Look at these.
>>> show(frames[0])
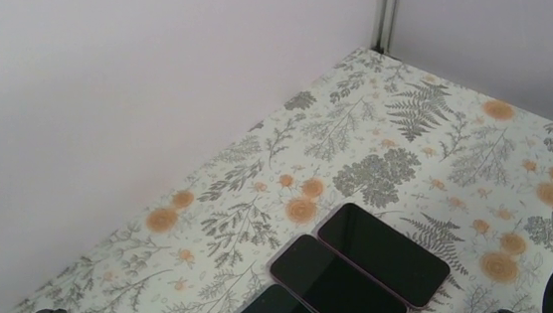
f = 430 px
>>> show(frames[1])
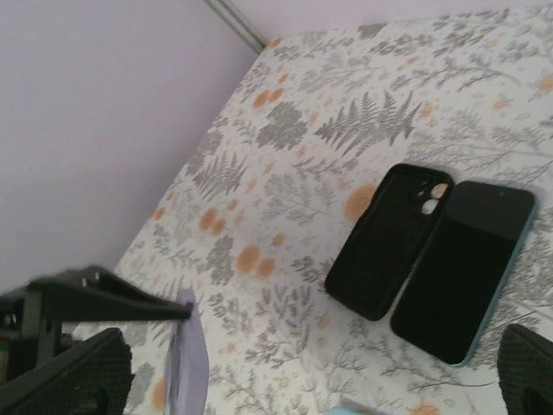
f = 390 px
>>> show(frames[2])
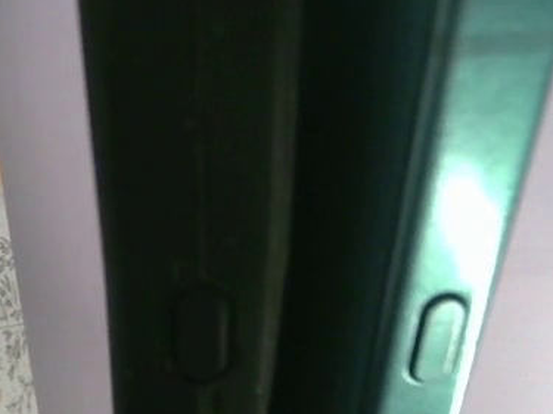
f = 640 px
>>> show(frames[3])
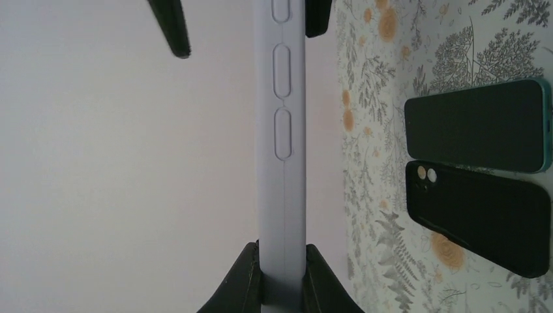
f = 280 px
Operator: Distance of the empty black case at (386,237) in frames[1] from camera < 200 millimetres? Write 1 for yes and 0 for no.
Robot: 0
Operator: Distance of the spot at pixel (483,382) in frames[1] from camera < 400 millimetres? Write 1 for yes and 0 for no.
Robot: 1
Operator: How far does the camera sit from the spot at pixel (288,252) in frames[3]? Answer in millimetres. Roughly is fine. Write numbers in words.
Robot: seventy millimetres
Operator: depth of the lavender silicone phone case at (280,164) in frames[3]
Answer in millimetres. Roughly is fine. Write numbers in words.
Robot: sixty-seven millimetres
